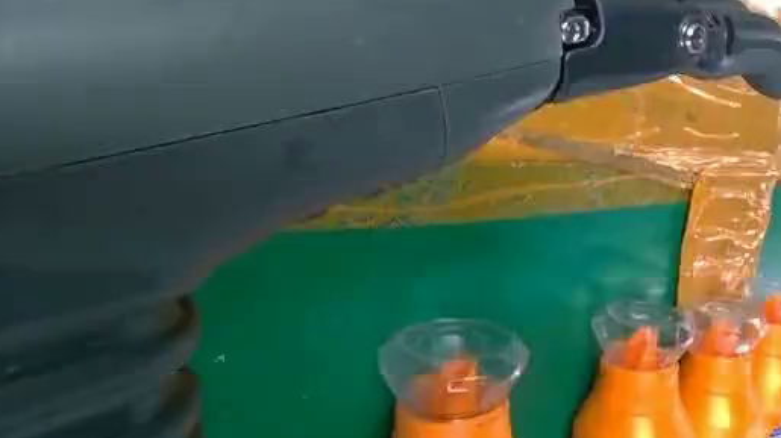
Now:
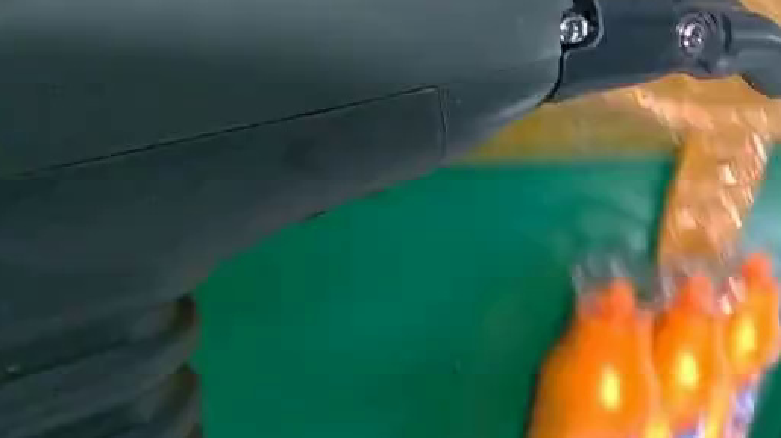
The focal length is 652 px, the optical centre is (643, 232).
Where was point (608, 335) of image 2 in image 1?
[638, 380]
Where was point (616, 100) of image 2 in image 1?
[622, 150]
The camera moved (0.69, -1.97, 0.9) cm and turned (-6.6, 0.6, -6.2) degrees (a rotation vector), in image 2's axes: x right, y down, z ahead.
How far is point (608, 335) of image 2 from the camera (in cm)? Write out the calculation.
In image 1: (638, 380)
Lens distortion: small
Corrected for the turn = (638, 380) rotated by (6.6, -0.6, 6.2) degrees = (620, 301)
Disparity in y = 301 - 335 = -34 px
Pixels from centre = 301 - 232 = 69 px
Depth = (focal length * move down - pixels from centre * move ahead) / disparity = (652 * (-1.97) - 69 * 0.9) / (-34) = (-1284.44 - 62.1) / (-34) = -1346.54 / (-34) = 39.6 cm
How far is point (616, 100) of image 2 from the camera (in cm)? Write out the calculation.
In image 1: (622, 150)
Lens distortion: small
Corrected for the turn = (622, 150) rotated by (6.6, -0.6, 6.2) degrees = (628, 70)
Disparity in y = 70 - 100 = -30 px
Pixels from centre = 70 - 232 = -162 px
Depth = (focal length * move down - pixels from centre * move ahead) / disparity = (652 * (-1.97) - (-162) * 0.9) / (-30) = (-1284.44 - (-145.8)) / (-30) = -1138.64 / (-30) = 38.0 cm
